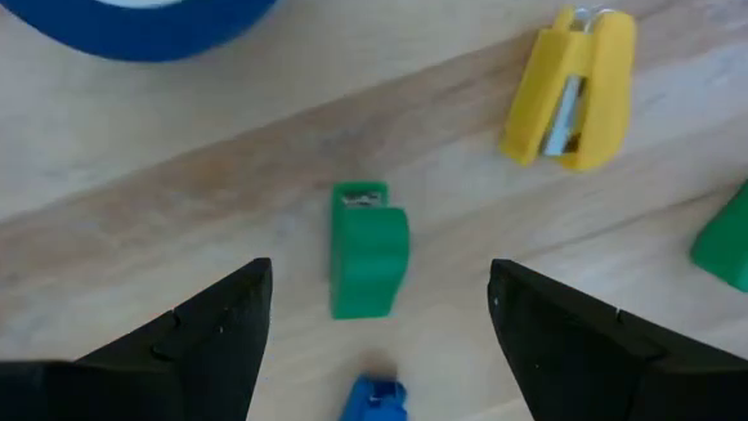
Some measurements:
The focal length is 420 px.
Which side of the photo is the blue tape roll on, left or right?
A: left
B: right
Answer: A
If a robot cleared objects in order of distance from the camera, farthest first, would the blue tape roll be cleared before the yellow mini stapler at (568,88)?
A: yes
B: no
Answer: B
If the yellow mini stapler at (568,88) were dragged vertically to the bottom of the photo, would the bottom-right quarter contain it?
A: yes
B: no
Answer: A
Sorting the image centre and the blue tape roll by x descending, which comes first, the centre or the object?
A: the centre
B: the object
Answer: A
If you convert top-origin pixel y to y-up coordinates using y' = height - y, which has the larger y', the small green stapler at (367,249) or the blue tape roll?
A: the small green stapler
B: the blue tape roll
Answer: B
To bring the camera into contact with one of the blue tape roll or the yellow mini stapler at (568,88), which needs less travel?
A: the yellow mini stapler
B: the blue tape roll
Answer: B
